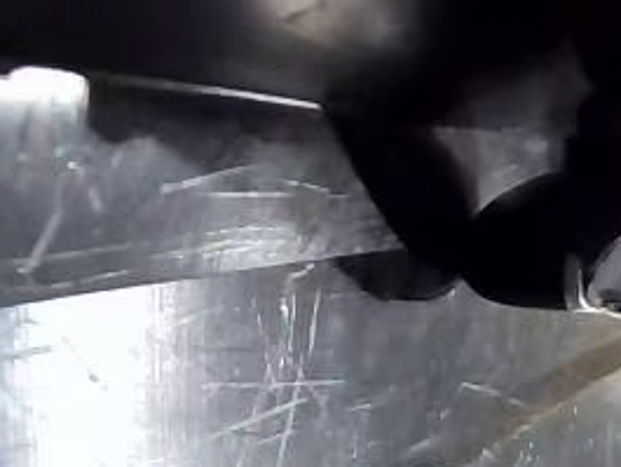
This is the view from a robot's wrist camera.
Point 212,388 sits 7.5 centimeters from the camera.
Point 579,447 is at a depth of 11.8 centimeters.
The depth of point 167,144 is 6.9 centimeters.
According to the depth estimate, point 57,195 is 6.2 centimeters from the camera.
